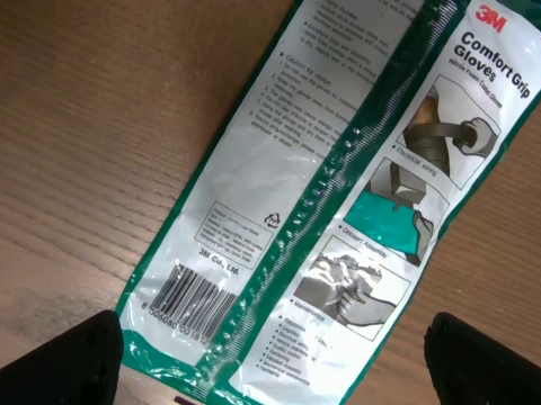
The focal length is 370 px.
3D distance between the point at <26, 190> and the green glove pack at <360, 191>: 171 mm.
the green glove pack at <360, 191> depth estimate: 184 mm.
measured depth of the point at <250, 125>: 182 mm.
the point at <265, 341> distance to camera: 196 mm.
Distance (the point at <265, 341>, the point at <449, 236>): 122 mm.
the point at <63, 140> distance to camera: 186 mm.
